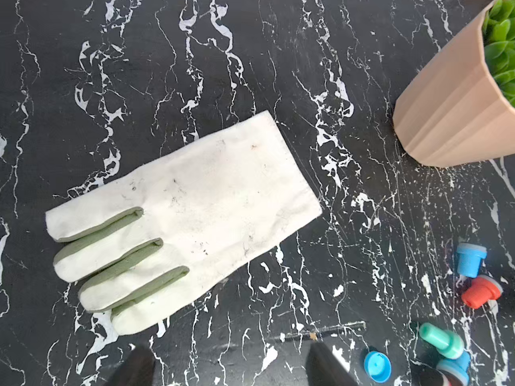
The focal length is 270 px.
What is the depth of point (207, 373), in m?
0.254
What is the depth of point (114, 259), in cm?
25.1
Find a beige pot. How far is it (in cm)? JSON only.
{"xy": [456, 119], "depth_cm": 26.0}
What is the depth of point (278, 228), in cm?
28.8
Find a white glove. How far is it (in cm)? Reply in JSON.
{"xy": [210, 204], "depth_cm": 27.7}
